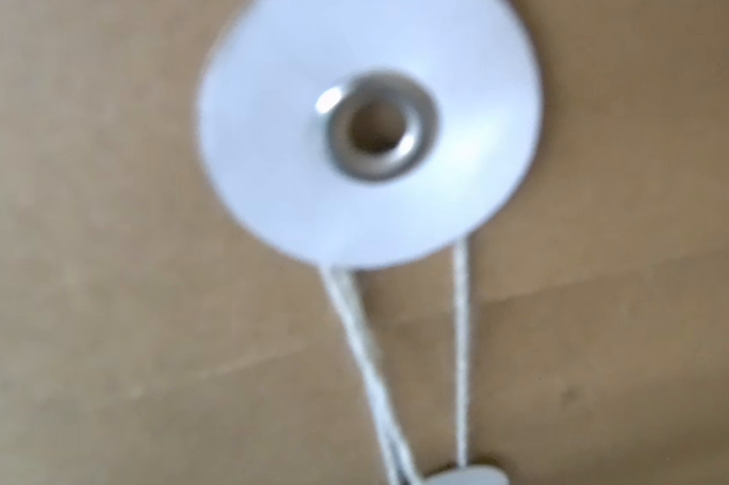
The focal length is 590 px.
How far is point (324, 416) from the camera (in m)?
0.072
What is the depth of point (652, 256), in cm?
7.1
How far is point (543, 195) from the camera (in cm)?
6.4
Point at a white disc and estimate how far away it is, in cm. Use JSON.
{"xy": [382, 19], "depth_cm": 4.8}
